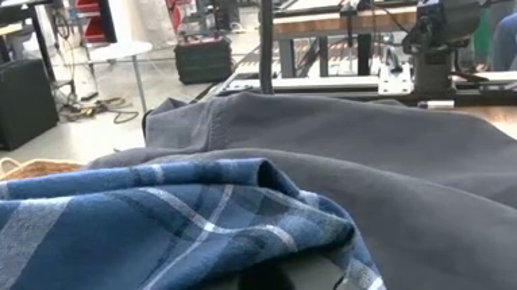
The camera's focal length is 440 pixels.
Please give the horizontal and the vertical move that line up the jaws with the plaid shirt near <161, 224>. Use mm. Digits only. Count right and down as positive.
[-21, -13]
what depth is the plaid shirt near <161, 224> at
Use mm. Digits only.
91
